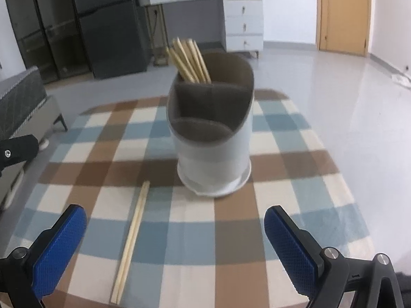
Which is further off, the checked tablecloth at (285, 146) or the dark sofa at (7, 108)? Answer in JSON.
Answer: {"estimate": "dark sofa"}
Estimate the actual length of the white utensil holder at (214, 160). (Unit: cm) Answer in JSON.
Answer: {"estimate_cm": 20.4}
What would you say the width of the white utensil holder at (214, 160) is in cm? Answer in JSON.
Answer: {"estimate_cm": 10.3}
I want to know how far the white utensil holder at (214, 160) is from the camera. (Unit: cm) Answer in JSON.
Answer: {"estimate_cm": 25.5}
